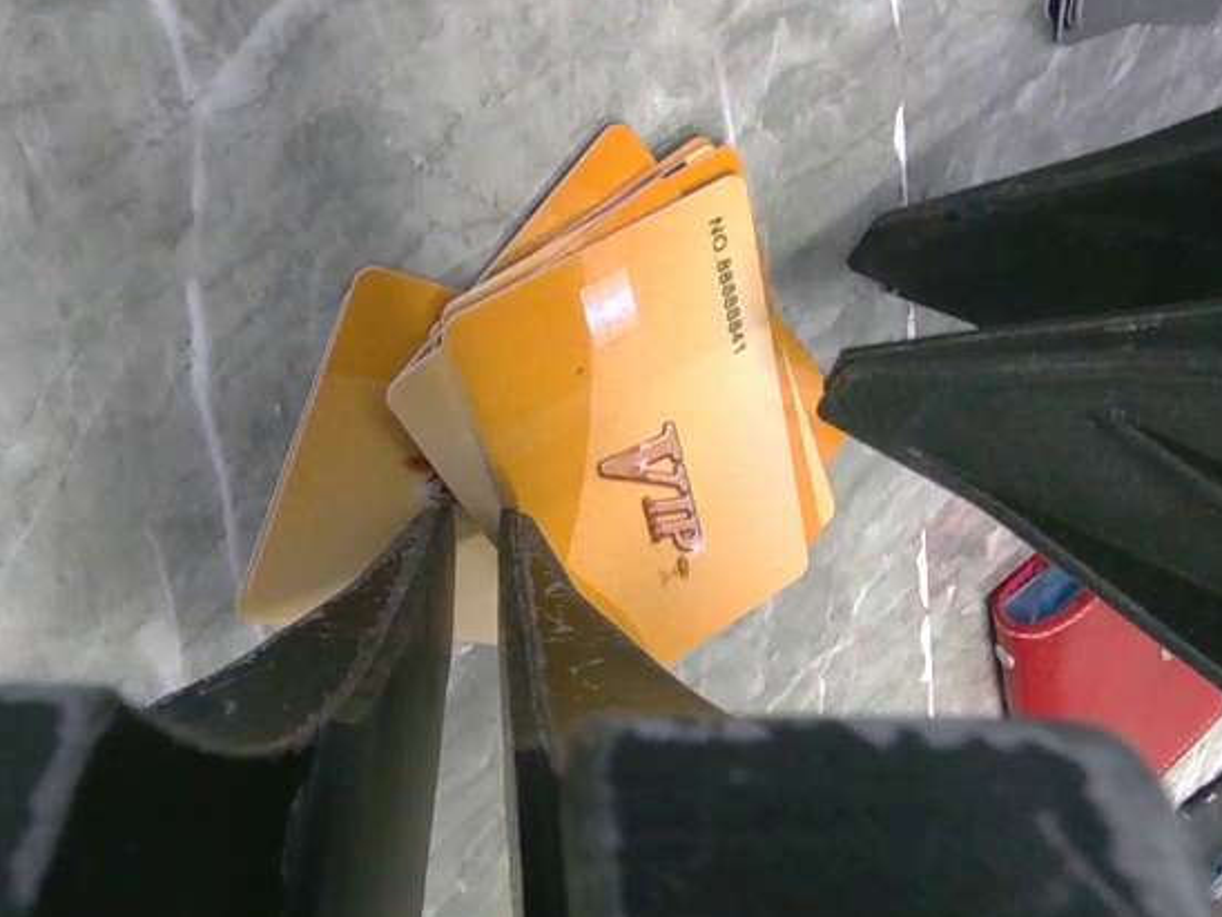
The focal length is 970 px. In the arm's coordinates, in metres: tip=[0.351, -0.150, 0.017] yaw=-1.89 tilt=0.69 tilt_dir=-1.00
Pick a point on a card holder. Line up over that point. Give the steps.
Card holder: pixel (1089, 672)
Spot straight below the gripper: (471, 527)
Offset right in the image ≈ 0.170 m
Offset up in the image ≈ -0.078 m
Image right, in the arm's axes = (cos(yaw), sin(yaw)) = (cos(-1.89), sin(-1.89)) = (-0.314, -0.949)
Image up, in the arm's axes = (-sin(yaw), cos(yaw)) = (0.949, -0.314)
Move = offset right × image right + offset up × image up = 0.170 × (-0.314, -0.949) + (-0.078) × (0.949, -0.314) = (-0.127, -0.137) m
New position = tip + move = (0.351, -0.150) + (-0.127, -0.137) = (0.224, -0.287) m
Distance to move = √((-0.127)² + (-0.137)²) = 0.187 m
Lined up already (within 0.02 m)? 0.187 ≥ 0.02, so no
